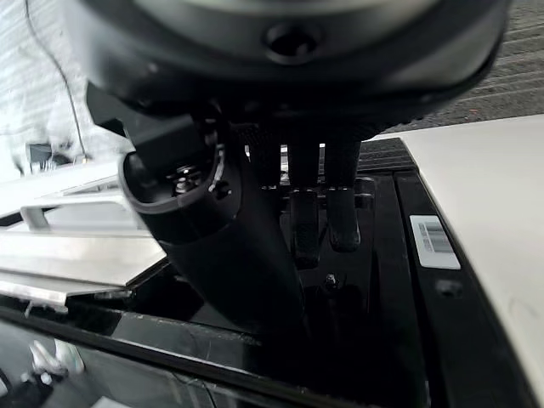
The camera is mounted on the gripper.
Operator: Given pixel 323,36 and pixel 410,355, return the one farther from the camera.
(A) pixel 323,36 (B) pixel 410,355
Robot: B
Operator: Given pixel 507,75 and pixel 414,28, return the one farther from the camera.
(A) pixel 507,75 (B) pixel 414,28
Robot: A
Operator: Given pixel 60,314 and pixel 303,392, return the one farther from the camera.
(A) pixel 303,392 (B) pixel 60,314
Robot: B
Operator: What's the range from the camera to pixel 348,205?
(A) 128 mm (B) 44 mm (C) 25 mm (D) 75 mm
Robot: A
